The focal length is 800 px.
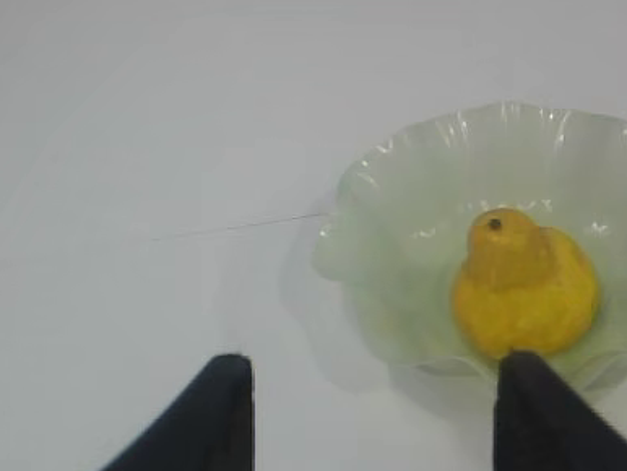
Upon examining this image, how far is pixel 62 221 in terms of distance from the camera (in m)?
0.558

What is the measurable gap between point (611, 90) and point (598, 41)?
0.232 ft

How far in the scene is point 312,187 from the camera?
21.55 inches

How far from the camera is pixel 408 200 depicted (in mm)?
482

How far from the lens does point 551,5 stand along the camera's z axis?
681 mm

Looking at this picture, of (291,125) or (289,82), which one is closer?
(291,125)

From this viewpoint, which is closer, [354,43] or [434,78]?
[434,78]

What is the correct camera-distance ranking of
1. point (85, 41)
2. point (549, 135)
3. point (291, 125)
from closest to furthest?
point (549, 135) < point (291, 125) < point (85, 41)

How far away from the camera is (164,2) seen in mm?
780

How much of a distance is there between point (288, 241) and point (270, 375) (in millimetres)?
104

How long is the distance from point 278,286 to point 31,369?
145 millimetres

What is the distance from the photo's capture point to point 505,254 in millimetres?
370

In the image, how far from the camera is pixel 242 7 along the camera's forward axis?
752 mm

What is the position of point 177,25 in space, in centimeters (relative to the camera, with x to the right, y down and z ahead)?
(-12.6, -19.6, 74.4)

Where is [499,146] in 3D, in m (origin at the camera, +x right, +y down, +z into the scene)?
(0.116, -0.055, 0.492)

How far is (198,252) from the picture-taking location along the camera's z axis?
516 mm

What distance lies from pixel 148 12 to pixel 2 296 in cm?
36.0
